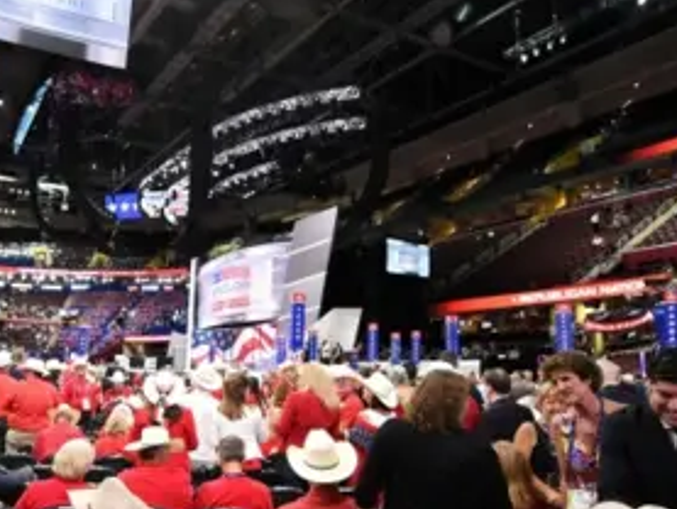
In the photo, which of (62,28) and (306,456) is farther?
(62,28)

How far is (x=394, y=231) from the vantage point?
2906 cm

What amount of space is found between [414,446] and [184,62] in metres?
15.7

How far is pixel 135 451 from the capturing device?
15.3 ft

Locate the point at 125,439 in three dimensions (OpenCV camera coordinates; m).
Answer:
(-1.82, 1.58, 6.57)

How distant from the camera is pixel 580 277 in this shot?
2685 centimetres

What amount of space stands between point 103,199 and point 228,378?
23.1m

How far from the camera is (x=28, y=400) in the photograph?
8293mm

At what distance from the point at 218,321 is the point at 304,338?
4.75 metres

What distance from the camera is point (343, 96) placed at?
64.3 ft

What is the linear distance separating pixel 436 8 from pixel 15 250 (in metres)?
32.3

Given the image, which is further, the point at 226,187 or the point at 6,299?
the point at 6,299

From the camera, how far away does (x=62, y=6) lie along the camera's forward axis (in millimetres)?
9111

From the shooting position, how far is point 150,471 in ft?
14.9

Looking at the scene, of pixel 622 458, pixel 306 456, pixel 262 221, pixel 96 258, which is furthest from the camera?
pixel 96 258

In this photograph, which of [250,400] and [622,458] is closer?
[622,458]

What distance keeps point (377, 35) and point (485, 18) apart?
2.21 m

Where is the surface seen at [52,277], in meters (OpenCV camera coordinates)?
(-14.76, 1.15, 39.53)

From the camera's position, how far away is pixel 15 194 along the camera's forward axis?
3742 cm

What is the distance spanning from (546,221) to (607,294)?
4886 mm

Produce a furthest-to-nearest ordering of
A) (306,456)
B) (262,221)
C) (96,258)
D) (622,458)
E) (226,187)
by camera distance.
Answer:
1. (96,258)
2. (262,221)
3. (226,187)
4. (306,456)
5. (622,458)

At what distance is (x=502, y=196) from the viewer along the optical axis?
26230 millimetres

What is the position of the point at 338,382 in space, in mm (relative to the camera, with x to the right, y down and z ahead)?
(-25, 1333, 8305)
